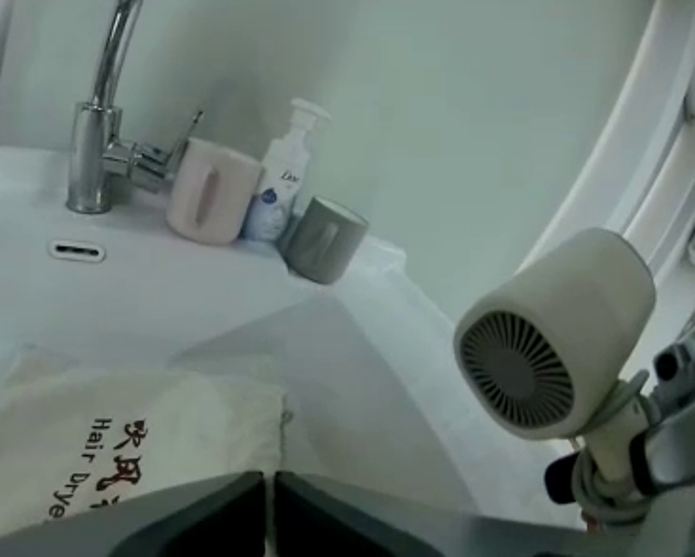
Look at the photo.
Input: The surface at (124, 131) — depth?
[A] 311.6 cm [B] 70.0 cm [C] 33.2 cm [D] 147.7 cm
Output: [C] 33.2 cm
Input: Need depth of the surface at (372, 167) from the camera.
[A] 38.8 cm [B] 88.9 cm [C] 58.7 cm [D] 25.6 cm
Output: [C] 58.7 cm
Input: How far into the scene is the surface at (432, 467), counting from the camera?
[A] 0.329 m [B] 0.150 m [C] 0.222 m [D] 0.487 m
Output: [C] 0.222 m
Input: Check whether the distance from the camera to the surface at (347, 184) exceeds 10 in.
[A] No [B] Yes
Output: [B] Yes
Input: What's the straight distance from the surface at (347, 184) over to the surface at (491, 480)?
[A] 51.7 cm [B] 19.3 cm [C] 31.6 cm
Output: [A] 51.7 cm
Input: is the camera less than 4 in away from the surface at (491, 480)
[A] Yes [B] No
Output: [B] No
